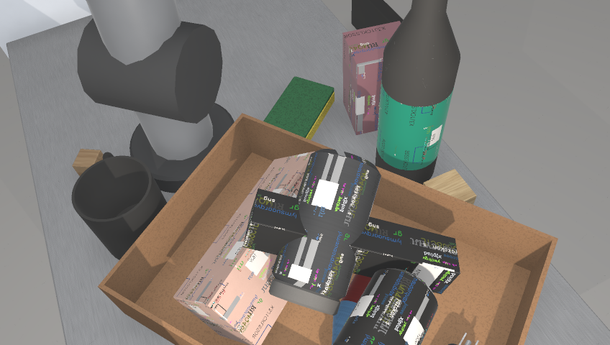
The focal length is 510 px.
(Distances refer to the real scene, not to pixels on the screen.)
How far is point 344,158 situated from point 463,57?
1.815 m

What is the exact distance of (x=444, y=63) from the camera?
48.0 centimetres

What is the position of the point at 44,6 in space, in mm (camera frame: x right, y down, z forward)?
(-437, -280, 848)

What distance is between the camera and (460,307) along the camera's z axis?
0.540 meters

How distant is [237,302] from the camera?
1.543ft

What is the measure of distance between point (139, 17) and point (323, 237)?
0.887 feet

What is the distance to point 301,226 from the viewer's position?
459mm

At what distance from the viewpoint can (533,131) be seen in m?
1.853

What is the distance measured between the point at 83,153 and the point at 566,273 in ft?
4.663

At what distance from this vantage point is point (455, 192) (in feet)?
1.893

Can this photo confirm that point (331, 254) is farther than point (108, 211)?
No

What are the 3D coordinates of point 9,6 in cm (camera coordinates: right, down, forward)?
(-48.2, -27.1, 82.4)

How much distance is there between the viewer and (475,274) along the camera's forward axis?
0.560m

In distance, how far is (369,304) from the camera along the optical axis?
43.6 centimetres

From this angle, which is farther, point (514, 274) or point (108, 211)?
point (108, 211)

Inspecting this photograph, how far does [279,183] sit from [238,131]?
120 mm

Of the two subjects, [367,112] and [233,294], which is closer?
[233,294]
